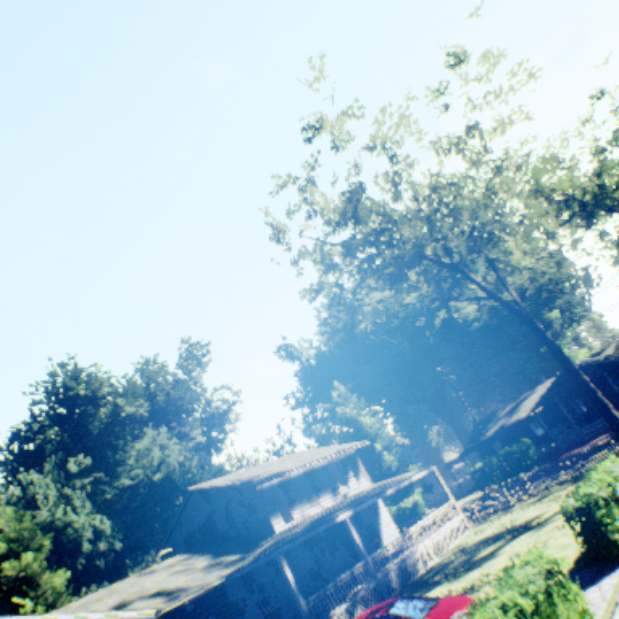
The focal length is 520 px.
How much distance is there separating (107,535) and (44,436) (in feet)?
56.6

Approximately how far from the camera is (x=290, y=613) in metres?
25.8

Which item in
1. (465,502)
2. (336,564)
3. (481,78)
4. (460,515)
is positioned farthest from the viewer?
(465,502)

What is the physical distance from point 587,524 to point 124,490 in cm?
4202

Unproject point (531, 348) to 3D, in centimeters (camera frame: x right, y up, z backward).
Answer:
(3263, -619, -7751)

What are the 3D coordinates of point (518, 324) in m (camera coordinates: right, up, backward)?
(30.39, -2.59, -76.80)

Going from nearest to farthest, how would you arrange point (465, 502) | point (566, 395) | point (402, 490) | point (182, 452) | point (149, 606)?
point (149, 606) < point (182, 452) < point (465, 502) < point (566, 395) < point (402, 490)

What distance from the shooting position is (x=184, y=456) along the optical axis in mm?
43289

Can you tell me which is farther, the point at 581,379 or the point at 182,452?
the point at 182,452

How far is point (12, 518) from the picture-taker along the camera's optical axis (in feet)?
113

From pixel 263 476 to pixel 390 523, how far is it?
432 inches

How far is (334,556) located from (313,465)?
582 cm

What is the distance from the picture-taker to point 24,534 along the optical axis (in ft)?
111

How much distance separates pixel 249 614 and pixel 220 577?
2.97 metres

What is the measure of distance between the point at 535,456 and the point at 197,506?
102ft

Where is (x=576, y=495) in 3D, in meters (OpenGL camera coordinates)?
(7.28, -5.16, -14.17)

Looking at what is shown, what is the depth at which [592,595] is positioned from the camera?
12343 millimetres

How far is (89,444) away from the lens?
148 ft

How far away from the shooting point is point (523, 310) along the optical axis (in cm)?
2870

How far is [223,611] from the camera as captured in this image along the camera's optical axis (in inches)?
926

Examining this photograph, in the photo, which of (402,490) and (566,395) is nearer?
(566,395)

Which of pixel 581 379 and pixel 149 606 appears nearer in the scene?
pixel 149 606

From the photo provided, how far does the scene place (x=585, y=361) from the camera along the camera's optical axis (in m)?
51.6
